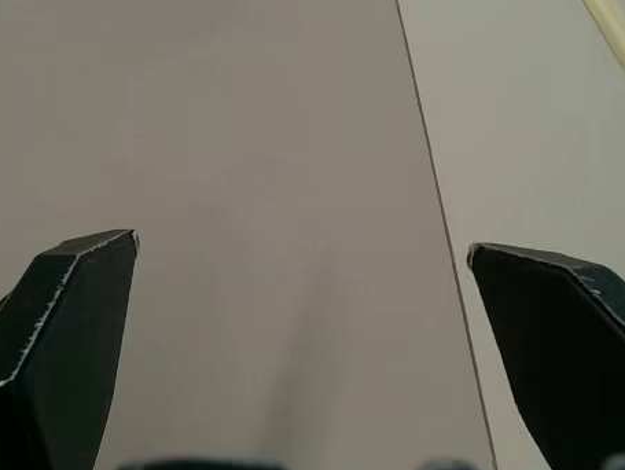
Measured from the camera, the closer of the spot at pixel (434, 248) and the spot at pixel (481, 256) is the spot at pixel (481, 256).
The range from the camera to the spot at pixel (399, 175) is 239 mm.
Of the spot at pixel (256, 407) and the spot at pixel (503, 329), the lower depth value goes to the spot at pixel (503, 329).
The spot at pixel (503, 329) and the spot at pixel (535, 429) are 16 mm apart.
